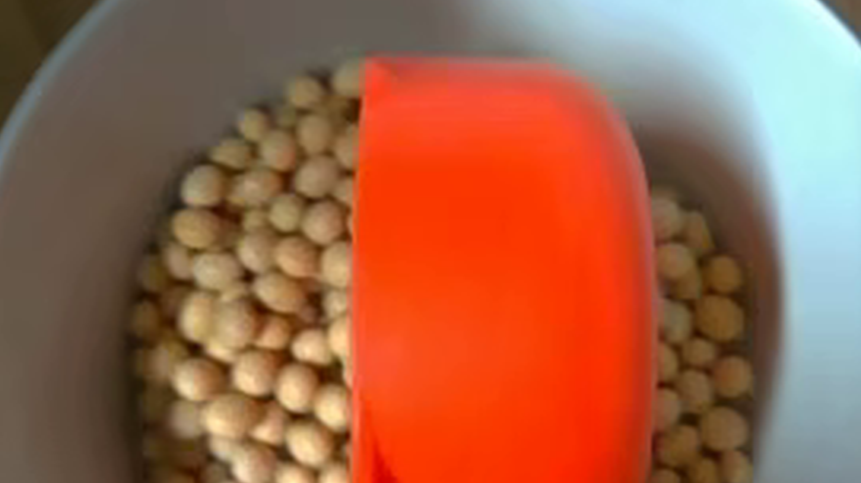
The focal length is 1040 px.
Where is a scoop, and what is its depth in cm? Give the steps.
Pixel: (506, 278)
Edges: (355, 391), (651, 397)
Span in the image = √((651 - 355)² + (397 - 391)²) = 296 px
Actual span ≈ 2.7 cm
Distance from the camera = focal length · actual span / span in the image = 1040 · 2.7 / 296 = 9.5 cm
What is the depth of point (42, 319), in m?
0.136
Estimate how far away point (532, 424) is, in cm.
9.2
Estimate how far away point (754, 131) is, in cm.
13.4
